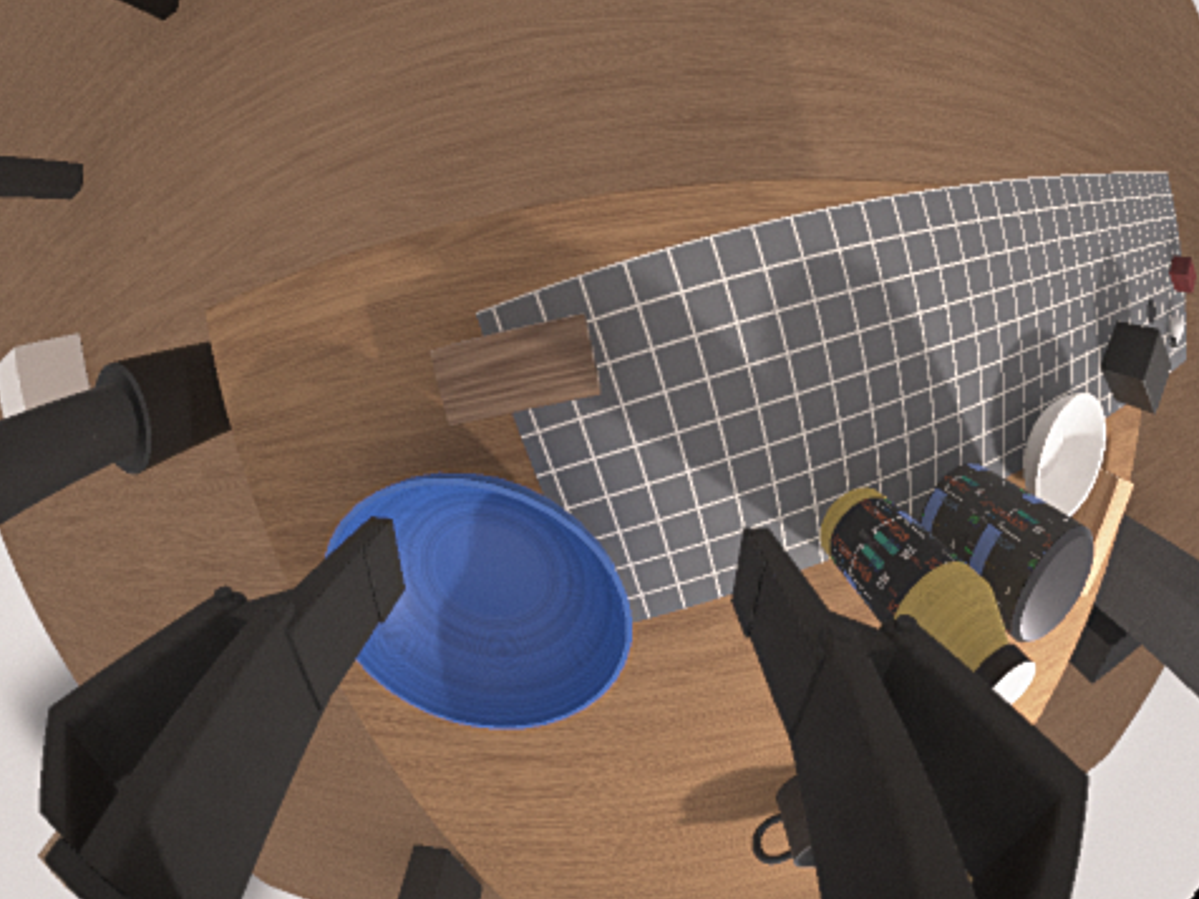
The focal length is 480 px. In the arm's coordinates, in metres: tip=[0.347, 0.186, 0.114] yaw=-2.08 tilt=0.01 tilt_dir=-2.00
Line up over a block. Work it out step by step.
Block: pixel (517, 368)
Going straight down, the gripper lands at: (581, 431)
Gap right in the image ≈ -0.028 m
Gap up in the image ≈ 0.038 m
Image right, in the arm's axes = (cos(yaw), sin(yaw)) = (cos(-2.08), sin(-2.08)) = (-0.487, -0.873)
Image up, in the arm's axes = (-sin(yaw), cos(yaw)) = (0.873, -0.487)
Move = gap right · image right + gap up · image up = -0.028 · (-0.487, -0.873) + 0.038 · (0.873, -0.487) = (0.047, 0.006) m
New position = tip + move = (0.347, 0.186) + (0.047, 0.006) = (0.394, 0.192) m
Distance to move = √(0.047² + 0.006²) = 0.047 m
Lined up before the move (within 0.02 m)? 0.047 ≥ 0.02, so no
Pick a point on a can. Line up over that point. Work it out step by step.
Can: pixel (1013, 547)
Going straight down, the gripper lands at: (581, 431)
Gap right in the image ≈ 0.229 m
Gap up in the image ≈ -0.036 m
Image right, in the arm's axes = (cos(yaw), sin(yaw)) = (cos(-2.08), sin(-2.08)) = (-0.487, -0.873)
Image up, in the arm's axes = (-sin(yaw), cos(yaw)) = (0.873, -0.487)
Move = gap right · image right + gap up · image up = 0.229 · (-0.487, -0.873) + (-0.036) · (0.873, -0.487) = (-0.143, -0.182) m
New position = tip + move = (0.347, 0.186) + (-0.143, -0.182) = (0.204, 0.004) m
Distance to move = √((-0.143)² + (-0.182)²) = 0.231 m
Lined up before the move (within 0.02 m)? 0.231 ≥ 0.02, so no
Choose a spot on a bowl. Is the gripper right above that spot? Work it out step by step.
Bowl: pixel (494, 603)
Going straight down, the gripper lands at: (581, 431)
Gap right in the image ≈ -0.054 m
Gap up in the image ≈ -0.110 m
Image right, in the arm's axes = (cos(yaw), sin(yaw)) = (cos(-2.08), sin(-2.08)) = (-0.487, -0.873)
Image up, in the arm's axes = (-sin(yaw), cos(yaw)) = (0.873, -0.487)
Move = gap right · image right + gap up · image up = -0.054 · (-0.487, -0.873) + (-0.110) · (0.873, -0.487) = (-0.070, 0.101) m
New position = tip + move = (0.347, 0.186) + (-0.070, 0.101) = (0.277, 0.287) m
Distance to move = √((-0.070)² + 0.101²) = 0.123 m
Lined up (within 0.02 m)? 0.123 ≥ 0.02, so no
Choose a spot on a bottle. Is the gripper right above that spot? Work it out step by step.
Bottle: pixel (923, 585)
Going straight down, the gripper lands at: (581, 431)
Gap right in the image ≈ 0.155 m
Gap up in the image ≈ -0.041 m
Image right, in the arm's axes = (cos(yaw), sin(yaw)) = (cos(-2.08), sin(-2.08)) = (-0.487, -0.873)
Image up, in the arm's axes = (-sin(yaw), cos(yaw)) = (0.873, -0.487)
Move = gap right · image right + gap up · image up = 0.155 · (-0.487, -0.873) + (-0.041) · (0.873, -0.487) = (-0.111, -0.115) m
New position = tip + move = (0.347, 0.186) + (-0.111, -0.115) = (0.236, 0.071) m
Distance to move = √((-0.111)² + (-0.115)²) = 0.160 m
Lined up (within 0.02 m)? 0.160 ≥ 0.02, so no
